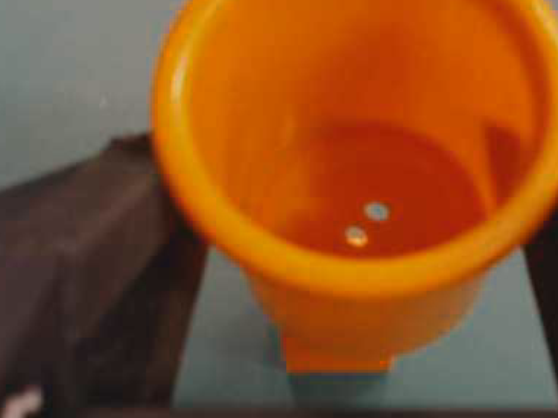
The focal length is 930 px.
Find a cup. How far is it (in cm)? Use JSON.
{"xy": [364, 104], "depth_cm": 15.6}
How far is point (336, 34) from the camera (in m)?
0.144
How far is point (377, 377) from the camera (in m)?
0.209
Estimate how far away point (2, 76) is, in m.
0.253
